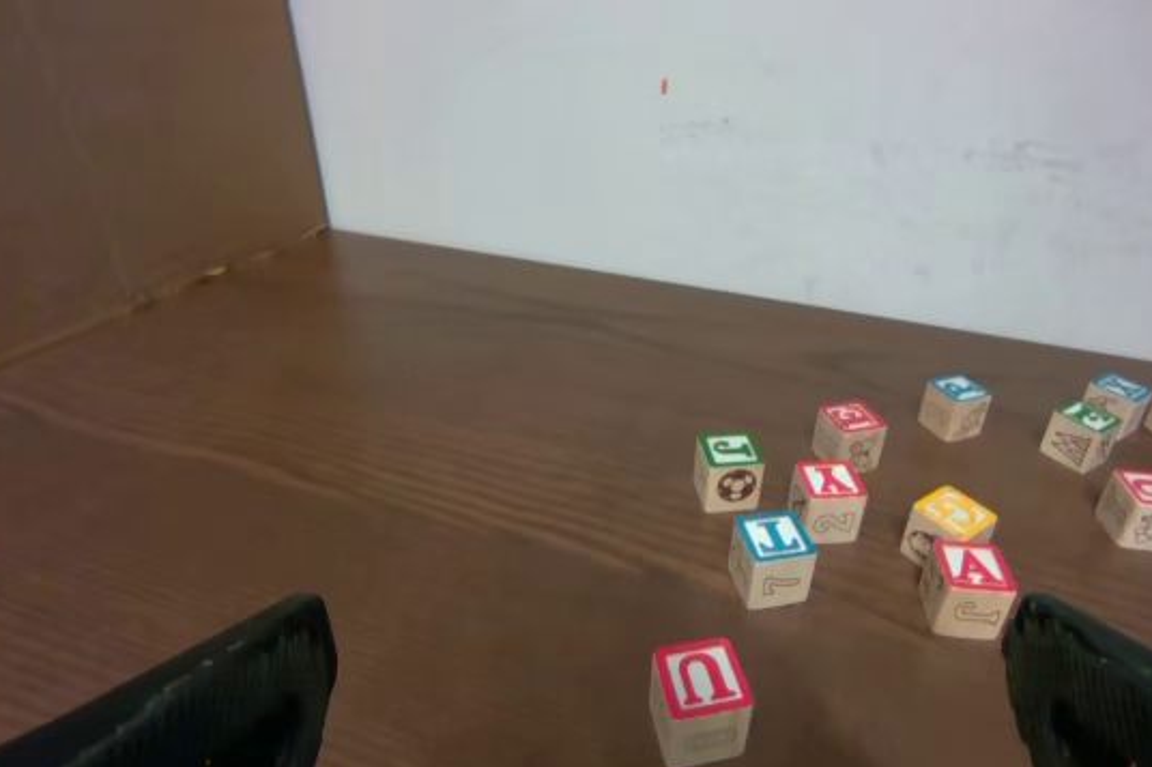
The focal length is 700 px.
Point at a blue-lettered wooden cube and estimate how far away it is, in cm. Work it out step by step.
Position in the image: (957, 398)
Edges: (946, 439), (963, 377)
Size in pixels = sqrt((963 - 946)^2 + (439 - 377)^2) = 64 px
Actual size: about 4.2 cm
Distance from the camera = focal length * actual size / size in pixels = 700 * 4.2 / 64 = 45.9 cm
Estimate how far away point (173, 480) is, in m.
0.369
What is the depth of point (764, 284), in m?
0.622
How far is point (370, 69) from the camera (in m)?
0.633
